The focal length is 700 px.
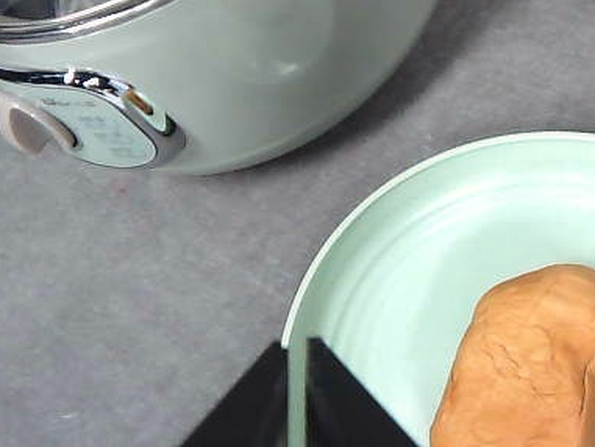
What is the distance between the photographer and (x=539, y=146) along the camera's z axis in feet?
0.949

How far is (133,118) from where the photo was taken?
0.929ft

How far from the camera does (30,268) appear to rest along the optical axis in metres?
0.392

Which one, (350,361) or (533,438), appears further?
(350,361)

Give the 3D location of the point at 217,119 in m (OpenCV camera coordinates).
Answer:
(-0.033, -0.043, 0.292)

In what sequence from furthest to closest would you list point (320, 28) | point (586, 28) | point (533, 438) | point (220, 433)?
1. point (586, 28)
2. point (320, 28)
3. point (533, 438)
4. point (220, 433)

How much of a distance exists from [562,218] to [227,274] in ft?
0.511

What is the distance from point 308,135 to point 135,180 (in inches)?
4.57

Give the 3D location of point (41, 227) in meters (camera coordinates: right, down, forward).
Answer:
(-0.145, 0.002, 0.400)

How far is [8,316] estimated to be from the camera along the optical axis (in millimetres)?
385

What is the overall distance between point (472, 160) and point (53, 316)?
0.229 metres

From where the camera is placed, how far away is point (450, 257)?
0.999 feet

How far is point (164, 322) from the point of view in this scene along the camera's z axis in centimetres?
34.9

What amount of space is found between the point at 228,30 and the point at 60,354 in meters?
0.200

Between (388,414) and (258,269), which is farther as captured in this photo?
(258,269)

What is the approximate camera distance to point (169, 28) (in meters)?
0.248

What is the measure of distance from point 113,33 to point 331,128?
138 millimetres

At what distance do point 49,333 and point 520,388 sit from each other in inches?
9.73

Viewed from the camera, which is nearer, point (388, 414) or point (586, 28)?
point (388, 414)

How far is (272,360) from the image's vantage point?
117 mm

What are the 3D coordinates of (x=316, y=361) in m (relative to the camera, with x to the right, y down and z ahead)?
(0.003, 0.023, 0.117)

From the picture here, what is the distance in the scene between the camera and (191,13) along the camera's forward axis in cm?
24.4

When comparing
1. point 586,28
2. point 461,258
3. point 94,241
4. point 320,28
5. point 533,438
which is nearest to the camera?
point 533,438
